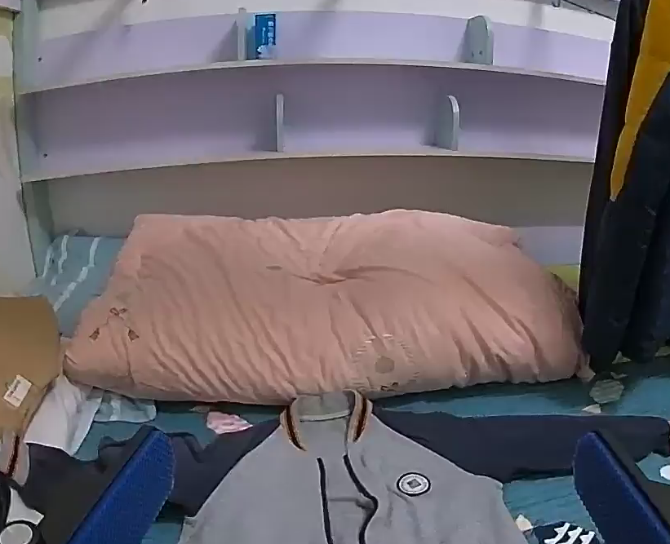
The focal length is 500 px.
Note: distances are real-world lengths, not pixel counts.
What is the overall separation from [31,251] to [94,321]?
64.2 cm

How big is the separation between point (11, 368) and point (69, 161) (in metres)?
0.759

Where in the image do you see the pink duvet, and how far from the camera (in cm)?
[324, 302], 89.0 cm

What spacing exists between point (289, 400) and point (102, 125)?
935mm

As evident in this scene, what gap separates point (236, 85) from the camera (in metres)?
1.248

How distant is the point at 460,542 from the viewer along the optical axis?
1.883 feet

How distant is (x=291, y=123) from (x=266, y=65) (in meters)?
0.186

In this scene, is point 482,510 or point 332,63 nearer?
point 482,510

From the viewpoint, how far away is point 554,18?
1.315 meters

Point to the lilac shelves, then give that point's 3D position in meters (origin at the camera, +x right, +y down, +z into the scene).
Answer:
(291, 107), at (-0.119, -0.438, 1.285)

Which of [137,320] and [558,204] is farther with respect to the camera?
[558,204]

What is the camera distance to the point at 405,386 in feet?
2.825

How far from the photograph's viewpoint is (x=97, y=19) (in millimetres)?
1172

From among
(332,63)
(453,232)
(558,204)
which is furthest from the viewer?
(558,204)

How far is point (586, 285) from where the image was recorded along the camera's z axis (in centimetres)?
89.0

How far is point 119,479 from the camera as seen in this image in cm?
8.7

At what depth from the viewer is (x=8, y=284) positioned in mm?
1141

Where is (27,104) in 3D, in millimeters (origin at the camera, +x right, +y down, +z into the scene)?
(-875, -475, 1169)

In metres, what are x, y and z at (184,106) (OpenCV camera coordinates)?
(-0.406, -0.443, 1.254)
